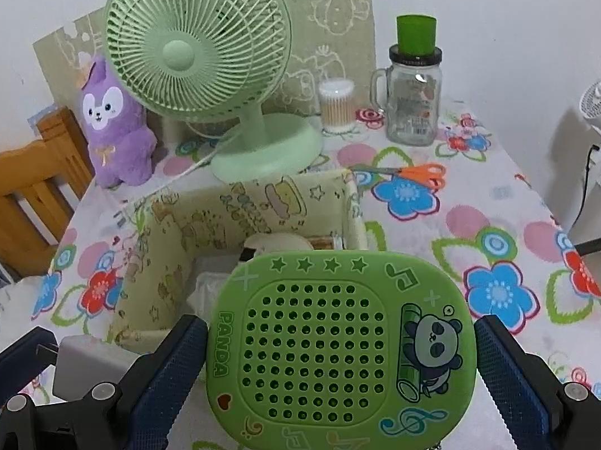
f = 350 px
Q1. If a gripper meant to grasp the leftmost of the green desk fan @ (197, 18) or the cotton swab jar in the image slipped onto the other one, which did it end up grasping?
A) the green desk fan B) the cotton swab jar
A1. B

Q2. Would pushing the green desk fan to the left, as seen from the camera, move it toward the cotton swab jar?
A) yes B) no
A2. B

